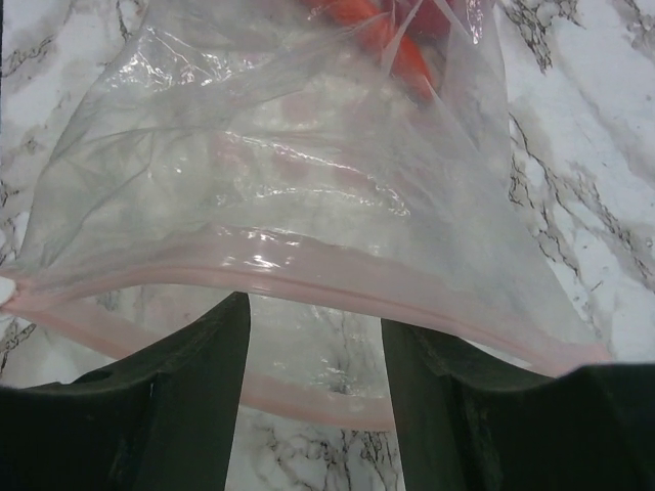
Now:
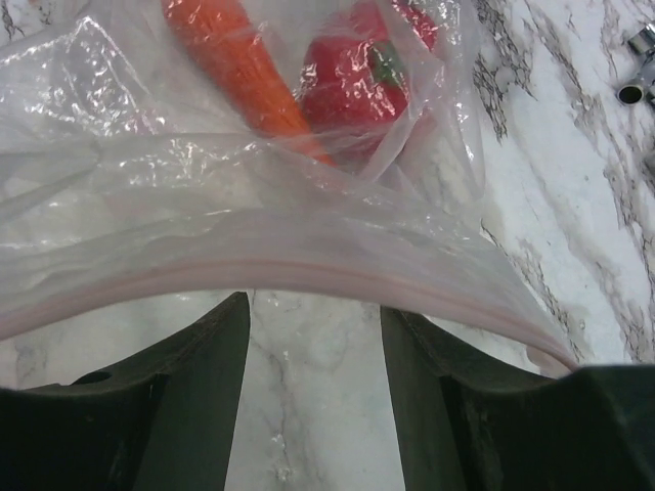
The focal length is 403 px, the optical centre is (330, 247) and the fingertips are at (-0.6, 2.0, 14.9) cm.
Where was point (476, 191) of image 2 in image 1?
[519, 120]
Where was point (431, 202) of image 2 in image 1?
[473, 134]
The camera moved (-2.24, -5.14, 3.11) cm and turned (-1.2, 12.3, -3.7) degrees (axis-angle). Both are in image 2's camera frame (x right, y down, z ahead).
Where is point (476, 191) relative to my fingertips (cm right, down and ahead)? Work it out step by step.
In image 1: (519, 120)
Lens distortion: small
Corrected for the turn = (519, 120) rotated by (1.2, -12.3, 3.7) degrees = (430, 129)
Disparity in y = 129 − 191 = -62 px
Pixels from centre = 129 − 247 = -118 px
Depth = (focal length × move down − pixels from centre × move ahead) / disparity = (403 × (-5.14) − (-118) × 3.11) / (-62) = (-2071.42 − (-366.98)) / (-62) = -1704.44 / (-62) = 27.5 cm
Right of the camera = (x − centre x) × depth / focal length = (476 − 330) × 27.5 / 403 = 10.0 cm
Down from the camera = (y − centre y) × depth / focal length = (191 − 247) × 27.5 / 403 = -3.8 cm
Offset = (right, down, depth) − fingertips = (10.0, -3.8, 27.5) − (-0.6, 2.0, 14.9) = (10.6, -5.8, 12.6) cm
Is that point where the fingertips would close? no
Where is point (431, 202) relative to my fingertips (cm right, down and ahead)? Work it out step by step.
In image 1: (473, 134)
Lens distortion: small
Corrected for the turn = (473, 134) rotated by (1.2, -12.3, 3.7) degrees = (389, 137)
Disparity in y = 137 − 202 = -65 px
Pixels from centre = 137 − 247 = -110 px
Depth = (focal length × move down − pixels from centre × move ahead) / disparity = (403 × (-5.14) − (-110) × 3.11) / (-65) = (-2071.42 − (-342.1)) / (-65) = -1729.32 / (-65) = 26.6 cm
Right of the camera = (x − centre x) × depth / focal length = (431 − 330) × 26.6 / 403 = 6.7 cm
Down from the camera = (y − centre y) × depth / focal length = (202 − 247) × 26.6 / 403 = -3.0 cm
Offset = (right, down, depth) − fingertips = (6.7, -3.0, 26.6) − (-0.6, 2.0, 14.9) = (7.3, -5.0, 11.7) cm
Is that point where the fingertips would close? no
